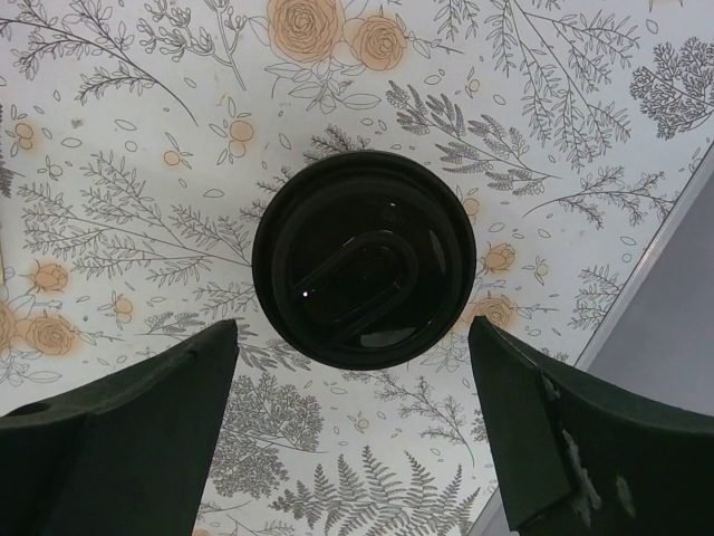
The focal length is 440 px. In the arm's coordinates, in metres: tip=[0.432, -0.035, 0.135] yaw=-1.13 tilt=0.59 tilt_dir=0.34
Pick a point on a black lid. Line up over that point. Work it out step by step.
Black lid: pixel (365, 248)
Going straight down, the gripper lands at: (350, 310)
Gap right in the image ≈ 0.005 m
Gap up in the image ≈ 0.024 m
Image right, in the arm's axes = (cos(yaw), sin(yaw)) = (cos(-1.13), sin(-1.13)) = (0.427, -0.904)
Image up, in the arm's axes = (-sin(yaw), cos(yaw)) = (0.904, 0.427)
Move = gap right * image right + gap up * image up = 0.005 * (0.427, -0.904) + 0.024 * (0.904, 0.427) = (0.024, 0.006) m
Goal = tip + move = (0.432, -0.035) + (0.024, 0.006) = (0.456, -0.029) m
Length of the move = sqrt(0.024^2 + 0.006^2) = 0.025 m
Lined up before the move (within 0.02 m)? 0.025 >= 0.02, so no
